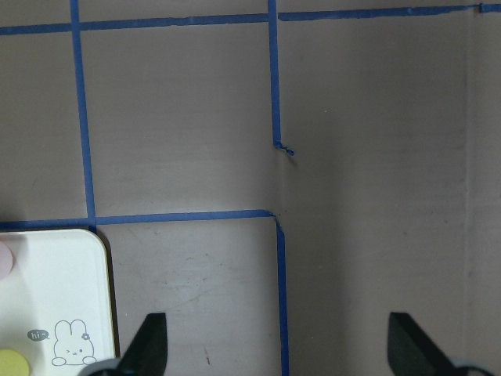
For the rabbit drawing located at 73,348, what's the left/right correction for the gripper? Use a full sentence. Laterally, the rabbit drawing located at 73,348 lies away from the gripper tips by 9.8 in left.
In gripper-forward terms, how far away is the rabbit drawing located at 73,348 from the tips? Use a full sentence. Ignoring sideways offset, the rabbit drawing located at 73,348 is ahead of the fingertips along the gripper's axis by 11.6 in.
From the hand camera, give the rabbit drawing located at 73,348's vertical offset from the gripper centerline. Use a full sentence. Viewed through the wrist-mounted camera, the rabbit drawing located at 73,348 is displaced vertically from the gripper's boresight by 7.3 in down.
